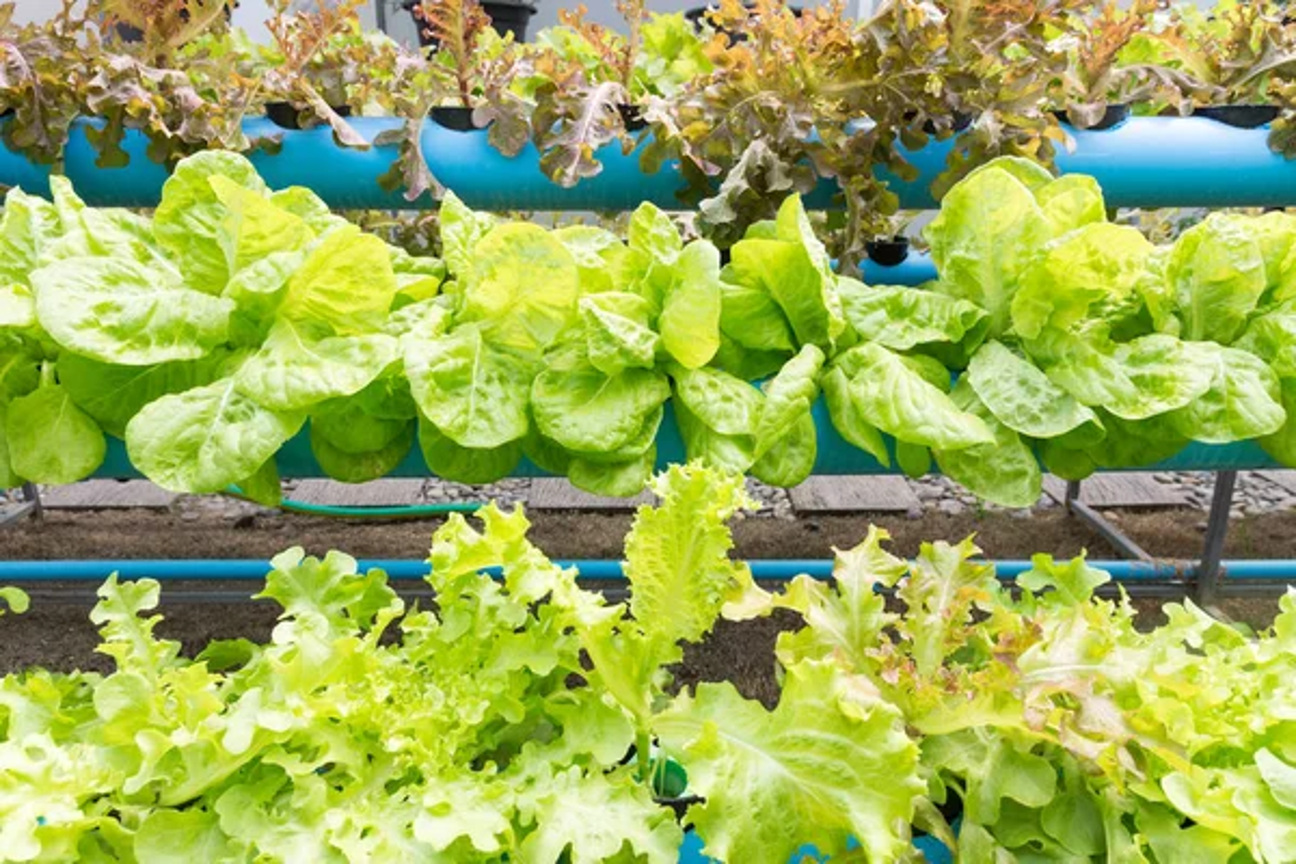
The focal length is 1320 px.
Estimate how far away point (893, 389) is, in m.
1.099
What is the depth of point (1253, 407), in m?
1.116
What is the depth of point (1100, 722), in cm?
91.3
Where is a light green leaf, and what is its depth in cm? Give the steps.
Position in the image: (128, 312)
Opposite edges: (35, 290), (227, 331)
Size in the image = √((227 - 35)² + (331 - 290)²) = 196 px
True size ≈ 16.1 cm
Distance = focal length · true size / size in the image = 1320 · 16.1 / 196 = 108.4 cm
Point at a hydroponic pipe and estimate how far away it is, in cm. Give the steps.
Position in the image: (821, 461)
Opposite edges: (104, 461), (1271, 461)
Size in the image = 1271 - 104 = 1167 px
True size ≈ 107.9 cm
Distance = focal length · true size / size in the image = 1320 · 107.9 / 1167 = 122.0 cm
